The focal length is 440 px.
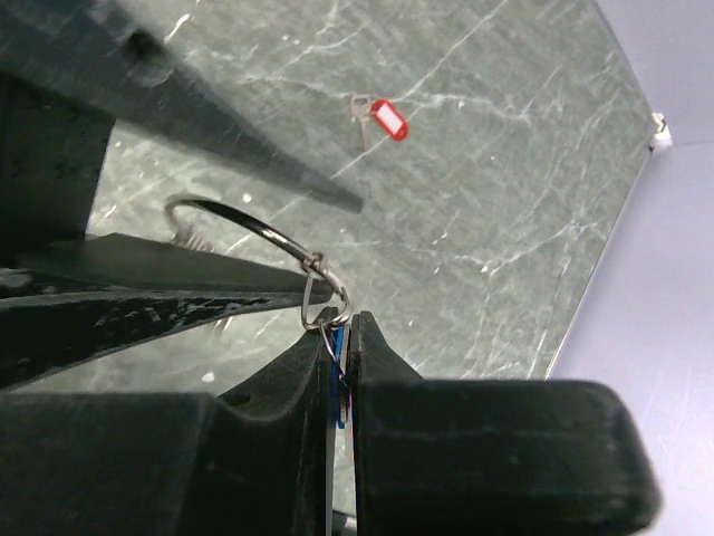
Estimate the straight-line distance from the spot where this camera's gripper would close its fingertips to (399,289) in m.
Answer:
0.329

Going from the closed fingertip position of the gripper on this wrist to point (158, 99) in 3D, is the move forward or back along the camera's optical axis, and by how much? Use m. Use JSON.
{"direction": "back", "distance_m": 0.066}

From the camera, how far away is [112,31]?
0.238 feet

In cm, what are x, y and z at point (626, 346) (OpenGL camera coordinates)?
(37.1, -11.6, -61.8)

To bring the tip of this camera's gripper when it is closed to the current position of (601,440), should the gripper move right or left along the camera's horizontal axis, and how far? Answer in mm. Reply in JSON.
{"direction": "right", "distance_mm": 21}

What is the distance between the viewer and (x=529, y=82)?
1.776 feet

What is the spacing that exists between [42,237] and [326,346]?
0.079 meters

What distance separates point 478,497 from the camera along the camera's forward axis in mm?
29

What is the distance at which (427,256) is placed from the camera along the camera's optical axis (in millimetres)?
490

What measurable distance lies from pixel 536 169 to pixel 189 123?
547 millimetres

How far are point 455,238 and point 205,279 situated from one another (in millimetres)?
424

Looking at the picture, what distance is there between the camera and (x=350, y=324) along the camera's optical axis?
0.127m

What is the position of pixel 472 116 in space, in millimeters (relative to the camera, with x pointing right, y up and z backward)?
(123, 169, -501)

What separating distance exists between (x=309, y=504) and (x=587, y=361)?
0.680 m

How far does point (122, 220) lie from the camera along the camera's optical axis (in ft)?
1.100

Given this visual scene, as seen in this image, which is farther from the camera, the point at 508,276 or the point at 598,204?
the point at 598,204

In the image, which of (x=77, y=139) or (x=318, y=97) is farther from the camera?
(x=318, y=97)

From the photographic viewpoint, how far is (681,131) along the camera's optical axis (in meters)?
0.710

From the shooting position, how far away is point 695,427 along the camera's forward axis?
1.679 ft

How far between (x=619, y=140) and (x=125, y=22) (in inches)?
28.68

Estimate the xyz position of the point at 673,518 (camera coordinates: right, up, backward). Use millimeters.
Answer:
(343, -283, -484)

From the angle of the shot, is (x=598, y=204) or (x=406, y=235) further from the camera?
(x=598, y=204)

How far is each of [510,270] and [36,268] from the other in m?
0.530

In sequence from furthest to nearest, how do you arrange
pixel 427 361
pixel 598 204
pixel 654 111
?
pixel 654 111 > pixel 598 204 > pixel 427 361

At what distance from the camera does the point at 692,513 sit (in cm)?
47.5

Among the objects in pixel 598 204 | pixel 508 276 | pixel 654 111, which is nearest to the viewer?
pixel 508 276

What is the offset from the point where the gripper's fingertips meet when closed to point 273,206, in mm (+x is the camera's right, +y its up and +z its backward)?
(-79, 70, -245)
